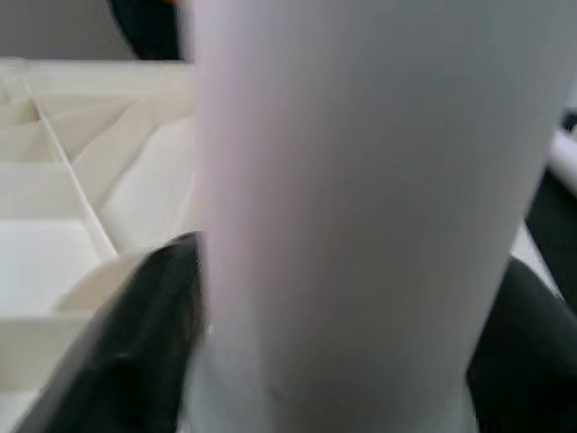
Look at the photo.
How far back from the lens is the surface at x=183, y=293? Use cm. 6.7
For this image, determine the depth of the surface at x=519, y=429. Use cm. 5.9
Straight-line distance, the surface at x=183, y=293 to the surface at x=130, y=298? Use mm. 8
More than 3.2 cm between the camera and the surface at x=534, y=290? Yes.
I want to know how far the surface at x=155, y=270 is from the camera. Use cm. 6.9
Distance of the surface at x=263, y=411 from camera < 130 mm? Yes.
